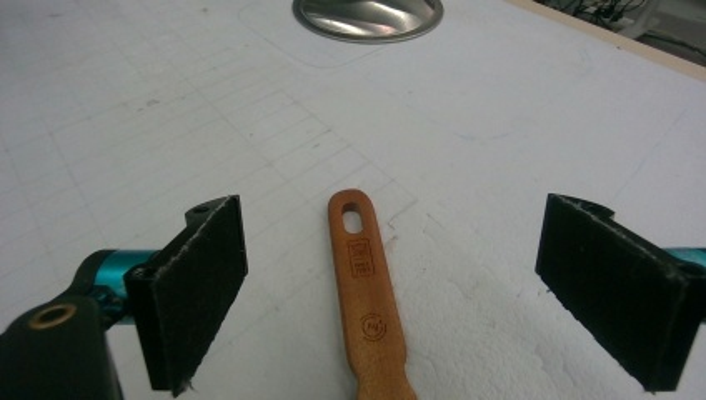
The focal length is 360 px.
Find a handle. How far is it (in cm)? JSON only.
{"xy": [375, 349], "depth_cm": 14.4}
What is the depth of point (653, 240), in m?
0.190
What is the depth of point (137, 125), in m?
0.241
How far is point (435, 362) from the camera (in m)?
0.151
